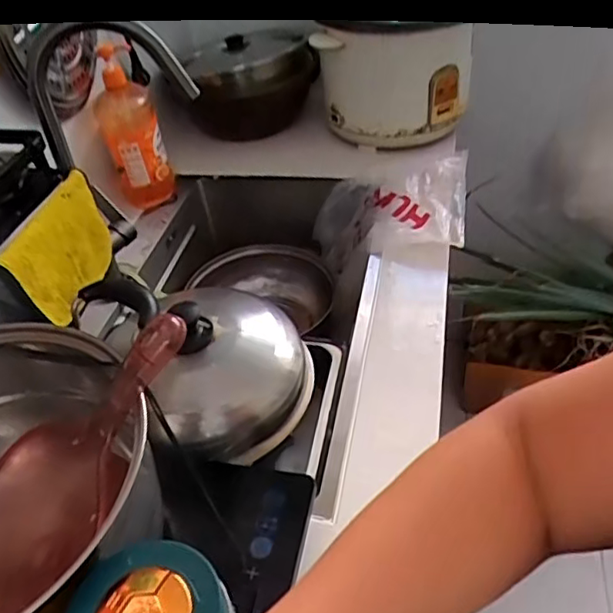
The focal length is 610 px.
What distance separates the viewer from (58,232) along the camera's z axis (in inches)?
26.62

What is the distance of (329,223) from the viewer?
3.529 ft

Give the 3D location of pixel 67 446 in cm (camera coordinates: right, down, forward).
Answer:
(-21.3, 12.5, 54.1)

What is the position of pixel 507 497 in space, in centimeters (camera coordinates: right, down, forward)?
(10.2, 9.7, 30.9)

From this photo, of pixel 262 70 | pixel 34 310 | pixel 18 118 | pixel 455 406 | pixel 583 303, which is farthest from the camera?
pixel 455 406

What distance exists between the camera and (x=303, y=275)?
1.14m

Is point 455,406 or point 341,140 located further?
point 455,406

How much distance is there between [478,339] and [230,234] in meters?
0.90

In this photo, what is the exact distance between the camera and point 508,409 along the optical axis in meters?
0.34

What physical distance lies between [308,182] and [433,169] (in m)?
0.23

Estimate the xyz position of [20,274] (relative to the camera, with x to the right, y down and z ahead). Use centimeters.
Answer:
(-29.5, -3.3, 62.5)

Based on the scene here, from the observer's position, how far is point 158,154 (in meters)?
1.06

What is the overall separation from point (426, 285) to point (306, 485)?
0.43m

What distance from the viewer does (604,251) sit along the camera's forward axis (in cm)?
148.9

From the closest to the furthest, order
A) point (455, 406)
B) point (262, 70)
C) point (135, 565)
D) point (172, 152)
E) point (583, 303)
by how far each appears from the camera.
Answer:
point (135, 565), point (262, 70), point (583, 303), point (172, 152), point (455, 406)

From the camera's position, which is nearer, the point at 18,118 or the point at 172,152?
the point at 18,118

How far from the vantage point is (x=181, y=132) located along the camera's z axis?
1305 mm

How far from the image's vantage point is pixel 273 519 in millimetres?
565

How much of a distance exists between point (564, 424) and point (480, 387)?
1349 mm

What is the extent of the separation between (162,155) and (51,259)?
0.45 meters

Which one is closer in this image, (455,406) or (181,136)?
(181,136)

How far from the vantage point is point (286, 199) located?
114.0cm

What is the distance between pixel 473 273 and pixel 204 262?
1.795 feet
